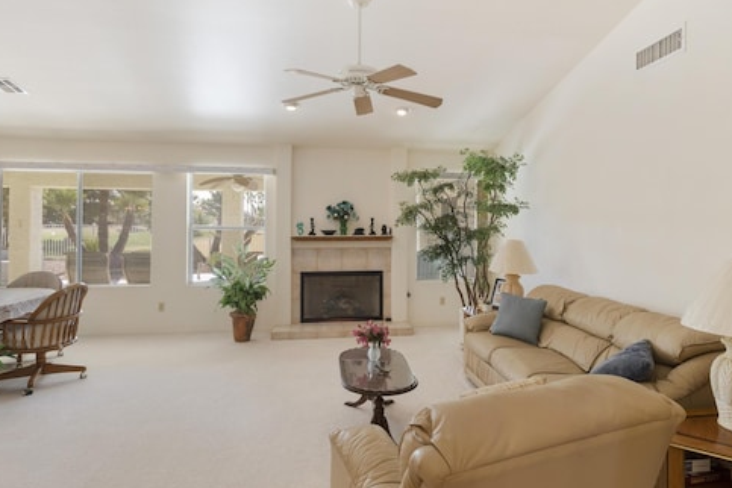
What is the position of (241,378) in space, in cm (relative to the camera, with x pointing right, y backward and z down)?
(-115, -413, 125)

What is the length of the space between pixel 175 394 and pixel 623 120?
438cm

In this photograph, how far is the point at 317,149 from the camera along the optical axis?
6085 mm

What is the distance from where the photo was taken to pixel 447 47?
12.1 feet

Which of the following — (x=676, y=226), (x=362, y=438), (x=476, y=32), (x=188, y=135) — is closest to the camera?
(x=362, y=438)

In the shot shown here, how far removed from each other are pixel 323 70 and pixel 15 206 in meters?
4.61

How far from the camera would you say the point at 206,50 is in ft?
12.2

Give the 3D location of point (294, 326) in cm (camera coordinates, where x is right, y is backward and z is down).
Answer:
(-94, -585, 110)

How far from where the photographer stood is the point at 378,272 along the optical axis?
244 inches

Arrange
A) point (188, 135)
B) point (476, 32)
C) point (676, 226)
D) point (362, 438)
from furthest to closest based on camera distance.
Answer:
1. point (188, 135)
2. point (476, 32)
3. point (676, 226)
4. point (362, 438)

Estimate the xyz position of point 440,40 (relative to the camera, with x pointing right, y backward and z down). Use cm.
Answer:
(64, -358, -174)

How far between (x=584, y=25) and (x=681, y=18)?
0.79 metres

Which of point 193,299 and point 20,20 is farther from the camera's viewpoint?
point 193,299

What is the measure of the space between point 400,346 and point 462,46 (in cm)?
334

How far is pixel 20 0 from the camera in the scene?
3096 millimetres

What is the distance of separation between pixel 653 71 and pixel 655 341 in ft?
6.61

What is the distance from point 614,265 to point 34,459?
433 centimetres

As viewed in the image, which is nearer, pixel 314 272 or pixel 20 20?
pixel 20 20

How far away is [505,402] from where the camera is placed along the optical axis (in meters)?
1.01

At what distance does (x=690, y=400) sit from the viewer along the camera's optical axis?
2214 mm

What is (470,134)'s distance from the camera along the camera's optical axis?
5.74 meters

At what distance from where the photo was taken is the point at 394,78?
8.25 ft

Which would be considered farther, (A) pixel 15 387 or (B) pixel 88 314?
(B) pixel 88 314
